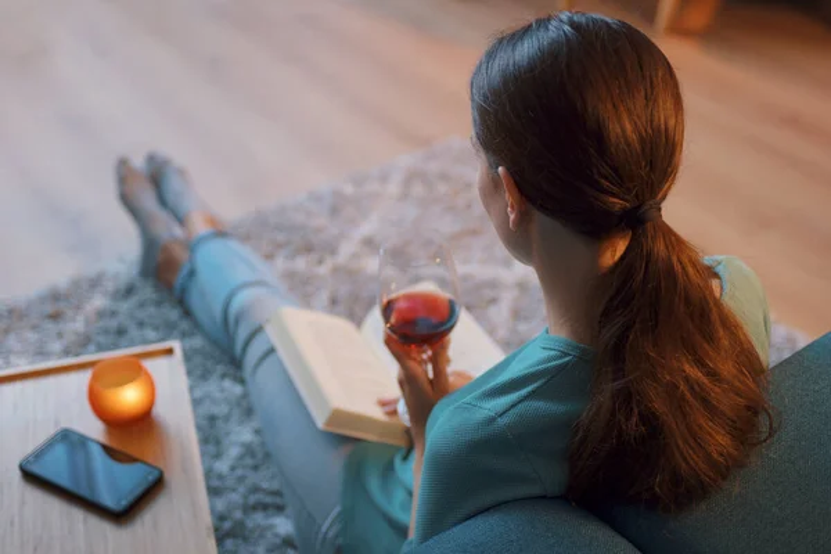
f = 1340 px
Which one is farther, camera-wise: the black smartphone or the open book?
open book
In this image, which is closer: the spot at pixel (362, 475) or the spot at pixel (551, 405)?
spot at pixel (551, 405)
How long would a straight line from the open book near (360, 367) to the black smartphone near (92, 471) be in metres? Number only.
0.35
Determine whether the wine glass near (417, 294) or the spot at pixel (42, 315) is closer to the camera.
wine glass near (417, 294)
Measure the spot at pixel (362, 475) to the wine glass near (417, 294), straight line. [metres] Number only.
0.19
